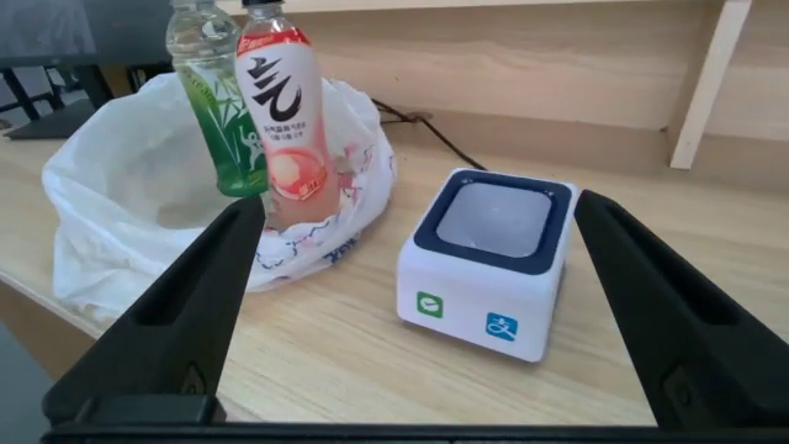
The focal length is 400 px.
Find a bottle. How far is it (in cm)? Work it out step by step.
Location: (277, 73)
Opposite edges: (253, 119), (320, 100)
Size in the image = √((320 − 253)² + (119 − 100)²) = 70 px
Actual size ≈ 5.8 cm
Depth = focal length × actual size / size in the image = 400 × 5.8 / 70 = 33.1 cm
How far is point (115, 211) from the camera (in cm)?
35.4
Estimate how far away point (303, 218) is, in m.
0.383
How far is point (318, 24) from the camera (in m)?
0.666
